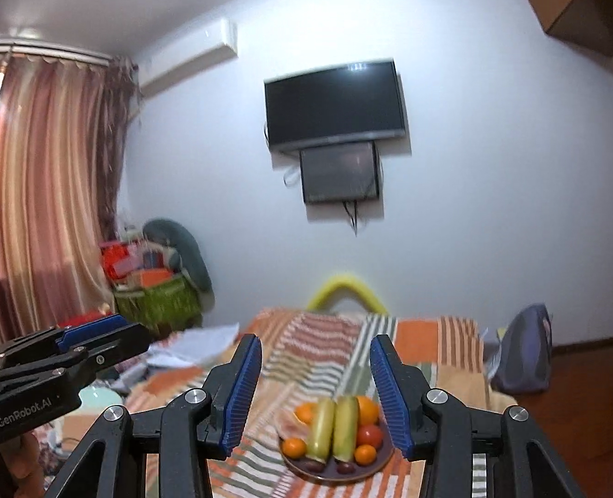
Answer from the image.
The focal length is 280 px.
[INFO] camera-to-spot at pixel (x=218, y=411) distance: 67 mm
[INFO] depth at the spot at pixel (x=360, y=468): 326 mm
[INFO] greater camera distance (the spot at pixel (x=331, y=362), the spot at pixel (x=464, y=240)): The spot at pixel (x=464, y=240)
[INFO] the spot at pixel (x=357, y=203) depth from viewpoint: 1459 mm
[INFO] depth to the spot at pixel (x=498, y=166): 1182 mm
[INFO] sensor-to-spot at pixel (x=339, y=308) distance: 1569 mm
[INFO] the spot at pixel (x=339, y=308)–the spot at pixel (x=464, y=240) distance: 785 mm
